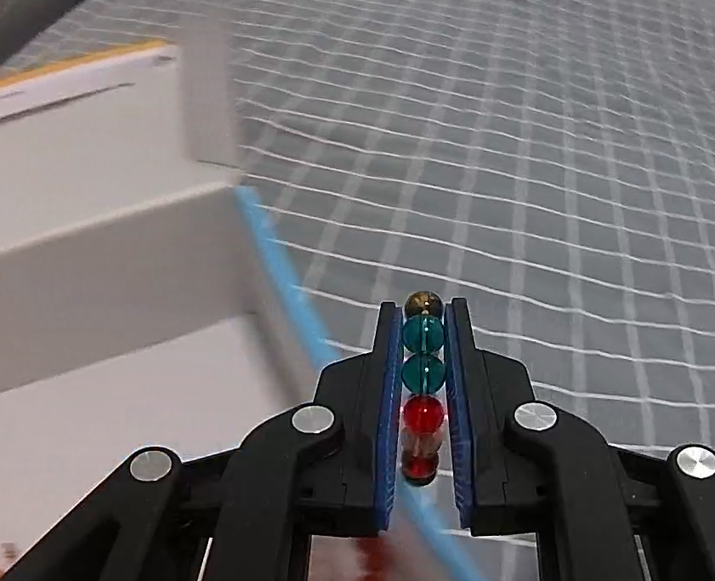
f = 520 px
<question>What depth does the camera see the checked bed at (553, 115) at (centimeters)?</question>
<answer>about 54.9 centimeters</answer>
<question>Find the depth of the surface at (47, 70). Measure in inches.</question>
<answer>about 15.1 inches</answer>
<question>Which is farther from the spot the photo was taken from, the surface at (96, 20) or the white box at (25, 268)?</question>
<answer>the surface at (96, 20)</answer>
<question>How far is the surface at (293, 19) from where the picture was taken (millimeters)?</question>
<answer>about 656 millimeters</answer>
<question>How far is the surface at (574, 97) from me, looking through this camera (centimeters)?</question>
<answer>about 57.8 centimeters</answer>
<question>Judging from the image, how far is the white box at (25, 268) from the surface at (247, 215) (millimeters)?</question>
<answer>about 126 millimeters</answer>
